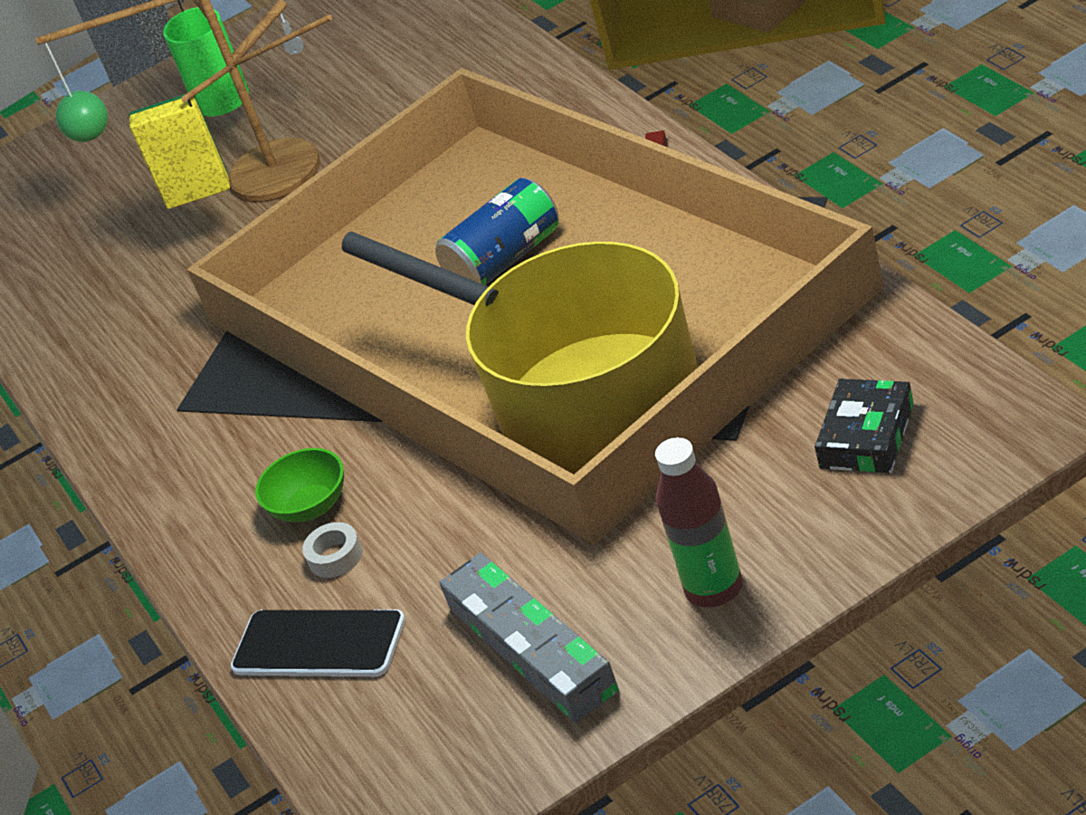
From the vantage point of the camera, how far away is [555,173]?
2325mm

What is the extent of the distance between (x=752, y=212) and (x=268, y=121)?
711 mm

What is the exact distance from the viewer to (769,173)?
3697 mm

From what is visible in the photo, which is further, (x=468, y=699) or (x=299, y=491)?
(x=299, y=491)

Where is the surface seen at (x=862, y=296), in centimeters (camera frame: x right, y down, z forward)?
(30.3, -10.5, 203.0)

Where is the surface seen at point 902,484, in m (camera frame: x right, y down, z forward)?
(0.311, 0.066, 1.850)

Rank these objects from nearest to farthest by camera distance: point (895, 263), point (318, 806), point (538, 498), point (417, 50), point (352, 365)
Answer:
point (318, 806) → point (538, 498) → point (352, 365) → point (417, 50) → point (895, 263)

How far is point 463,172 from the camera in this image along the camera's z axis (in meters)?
2.371

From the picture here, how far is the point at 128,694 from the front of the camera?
3149mm

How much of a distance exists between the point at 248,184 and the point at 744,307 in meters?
0.666

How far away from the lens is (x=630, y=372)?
1887 millimetres

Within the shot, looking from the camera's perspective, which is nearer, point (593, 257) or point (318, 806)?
point (318, 806)

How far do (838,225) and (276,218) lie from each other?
0.621m

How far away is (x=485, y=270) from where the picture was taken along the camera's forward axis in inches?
85.43

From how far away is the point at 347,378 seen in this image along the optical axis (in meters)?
2.087

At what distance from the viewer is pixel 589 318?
2.078 m

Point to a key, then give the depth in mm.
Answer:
[291,43], 2425 mm

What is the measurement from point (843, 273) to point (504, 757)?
577 millimetres
